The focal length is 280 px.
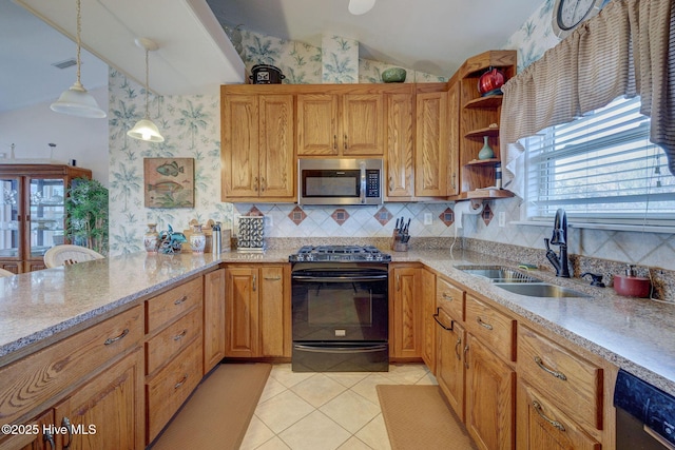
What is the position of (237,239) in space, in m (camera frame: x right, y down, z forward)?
(-0.96, 0.14, 2.72)

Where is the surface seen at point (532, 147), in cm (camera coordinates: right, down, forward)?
(132, -53, 192)

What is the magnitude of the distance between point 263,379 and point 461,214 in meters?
2.15

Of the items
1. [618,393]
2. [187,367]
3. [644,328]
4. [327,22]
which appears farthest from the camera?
[327,22]

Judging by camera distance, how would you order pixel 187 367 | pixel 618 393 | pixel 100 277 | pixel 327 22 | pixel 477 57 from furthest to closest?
1. pixel 327 22
2. pixel 477 57
3. pixel 187 367
4. pixel 100 277
5. pixel 618 393

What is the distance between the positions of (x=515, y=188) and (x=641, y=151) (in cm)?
71

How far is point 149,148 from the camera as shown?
2.85 m

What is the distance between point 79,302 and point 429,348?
204 cm

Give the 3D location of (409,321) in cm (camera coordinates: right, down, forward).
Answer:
(57, 77, 224)

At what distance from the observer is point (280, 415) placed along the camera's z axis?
1.74 meters

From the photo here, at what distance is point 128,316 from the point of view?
1.20 metres

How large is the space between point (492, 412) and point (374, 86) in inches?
95.1

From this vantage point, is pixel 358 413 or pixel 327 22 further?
pixel 327 22

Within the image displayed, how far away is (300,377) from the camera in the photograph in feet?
7.02

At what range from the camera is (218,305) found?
216cm

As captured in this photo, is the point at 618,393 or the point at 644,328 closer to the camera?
the point at 618,393

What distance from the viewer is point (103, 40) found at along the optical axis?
1.99 m

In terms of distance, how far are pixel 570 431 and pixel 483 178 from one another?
1.83 metres

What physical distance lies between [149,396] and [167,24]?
213 cm

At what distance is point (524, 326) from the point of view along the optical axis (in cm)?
106

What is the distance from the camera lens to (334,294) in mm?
2193

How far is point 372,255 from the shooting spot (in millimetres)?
2232

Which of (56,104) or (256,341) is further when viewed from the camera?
(256,341)
